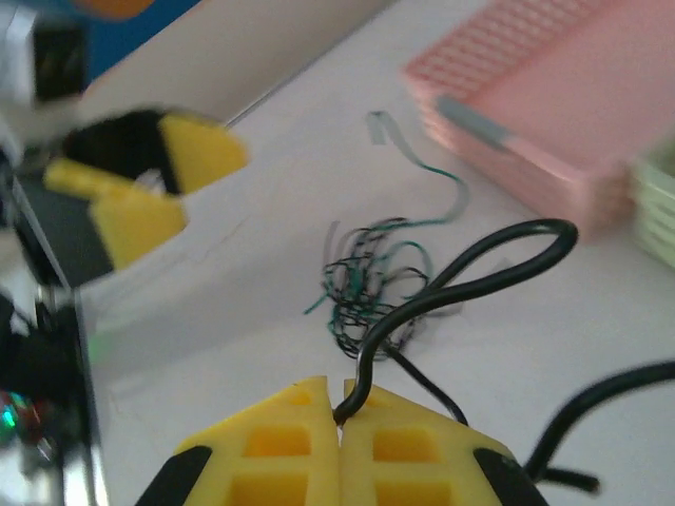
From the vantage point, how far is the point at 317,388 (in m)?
0.086

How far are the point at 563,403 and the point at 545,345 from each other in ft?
0.125

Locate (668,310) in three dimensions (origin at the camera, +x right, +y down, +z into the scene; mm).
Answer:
(207, 36, 256)

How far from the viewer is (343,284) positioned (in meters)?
0.363

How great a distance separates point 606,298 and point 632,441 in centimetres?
8.9

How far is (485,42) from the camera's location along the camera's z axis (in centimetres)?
38.8

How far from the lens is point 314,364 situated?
0.332 m

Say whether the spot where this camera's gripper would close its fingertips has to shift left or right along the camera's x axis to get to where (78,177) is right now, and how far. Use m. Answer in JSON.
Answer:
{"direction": "left", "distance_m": 0.119}

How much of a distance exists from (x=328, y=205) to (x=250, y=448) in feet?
1.221

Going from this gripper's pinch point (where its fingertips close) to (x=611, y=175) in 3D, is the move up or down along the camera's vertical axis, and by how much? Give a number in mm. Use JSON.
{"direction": "up", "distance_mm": 78}

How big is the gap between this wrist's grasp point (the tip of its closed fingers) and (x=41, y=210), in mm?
163

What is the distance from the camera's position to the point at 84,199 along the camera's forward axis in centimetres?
17.7

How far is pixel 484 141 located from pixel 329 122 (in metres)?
0.259

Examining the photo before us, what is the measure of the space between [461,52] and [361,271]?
0.225m

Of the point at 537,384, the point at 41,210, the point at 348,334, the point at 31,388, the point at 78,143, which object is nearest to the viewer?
the point at 41,210

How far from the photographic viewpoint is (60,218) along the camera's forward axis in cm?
18.0

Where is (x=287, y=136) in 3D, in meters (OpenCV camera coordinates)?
(-0.062, -0.150, 0.534)

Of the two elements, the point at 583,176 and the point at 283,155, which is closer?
the point at 583,176

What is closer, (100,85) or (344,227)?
(344,227)

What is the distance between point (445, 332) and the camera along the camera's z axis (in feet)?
0.997

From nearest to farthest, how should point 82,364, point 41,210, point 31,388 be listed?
point 41,210, point 31,388, point 82,364

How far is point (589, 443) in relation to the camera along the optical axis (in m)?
0.234

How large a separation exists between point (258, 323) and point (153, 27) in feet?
1.520

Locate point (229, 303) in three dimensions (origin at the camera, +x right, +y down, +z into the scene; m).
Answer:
(-0.104, 0.049, 0.407)

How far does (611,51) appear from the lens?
0.391m

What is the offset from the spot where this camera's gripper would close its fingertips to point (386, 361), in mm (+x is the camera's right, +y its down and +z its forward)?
(37, 47, 215)
